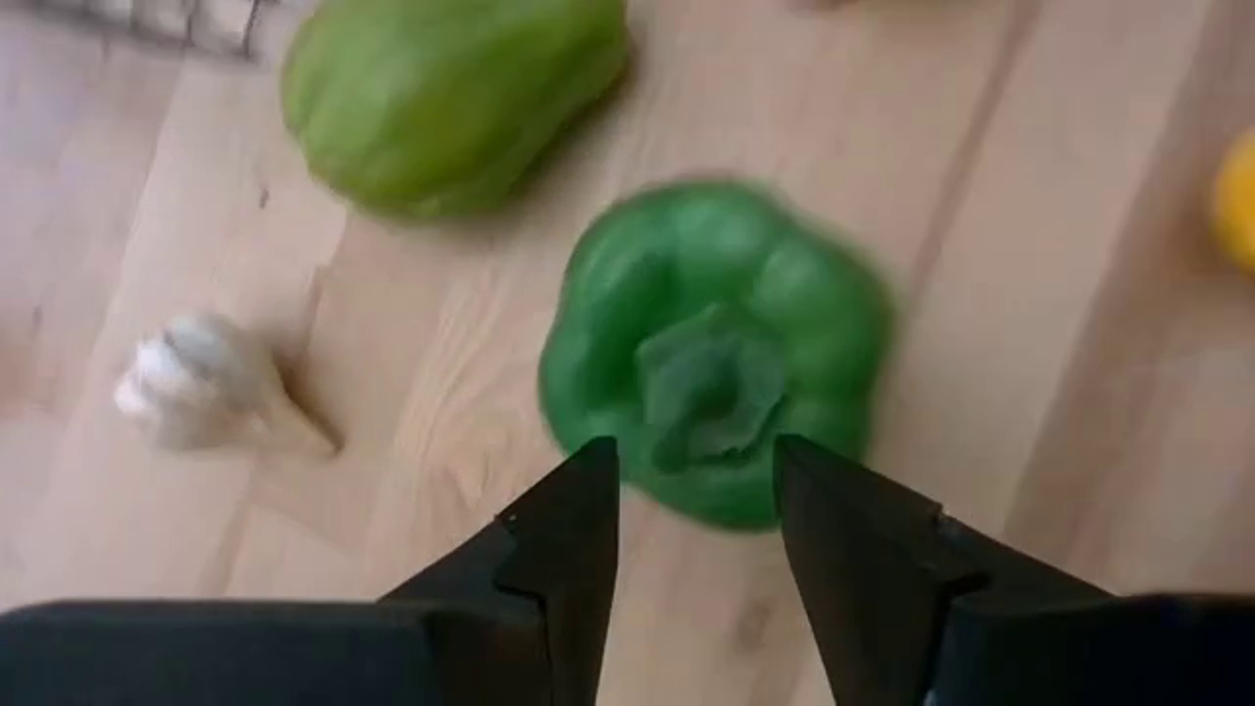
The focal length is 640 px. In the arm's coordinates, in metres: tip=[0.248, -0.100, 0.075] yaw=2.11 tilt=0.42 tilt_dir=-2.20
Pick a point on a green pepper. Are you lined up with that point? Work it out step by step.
Green pepper: at (710, 350)
Going straight down, the gripper lands at: (697, 459)
Gap right in the picture ≈ 0.003 m
Gap up in the picture ≈ 0.021 m
Picture right, in the arm's axes = (cos(yaw), sin(yaw)) = (cos(2.11), sin(2.11)) = (-0.513, 0.858)
Picture up, in the arm's axes = (-sin(yaw), cos(yaw)) = (-0.858, -0.513)
Move = gap right × picture right + gap up × picture up = 0.003 × (-0.513, 0.858) + 0.021 × (-0.858, -0.513) = (-0.020, -0.008) m
New position = tip + move = (0.248, -0.100) + (-0.020, -0.008) = (0.228, -0.108) m
Distance to move = √((-0.020)² + (-0.008)²) = 0.022 m
Lined up (within 0.02 m)? 0.022 ≥ 0.02, so no
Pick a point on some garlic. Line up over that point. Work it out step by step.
Garlic: at (202, 383)
Going straight down, the gripper lands at: (697, 459)
Gap right in the picture ≈ -0.155 m
Gap up in the picture ≈ 0.016 m
Picture right, in the arm's axes = (cos(yaw), sin(yaw)) = (cos(2.11), sin(2.11)) = (-0.513, 0.858)
Picture up, in the arm's axes = (-sin(yaw), cos(yaw)) = (-0.858, -0.513)
Move = gap right × picture right + gap up × picture up = -0.155 × (-0.513, 0.858) + 0.016 × (-0.858, -0.513) = (0.066, -0.141) m
New position = tip + move = (0.248, -0.100) + (0.066, -0.141) = (0.314, -0.241) m
Distance to move = √(0.066² + (-0.141)²) = 0.156 m
Lined up already (within 0.02 m)? 0.156 ≥ 0.02, so no
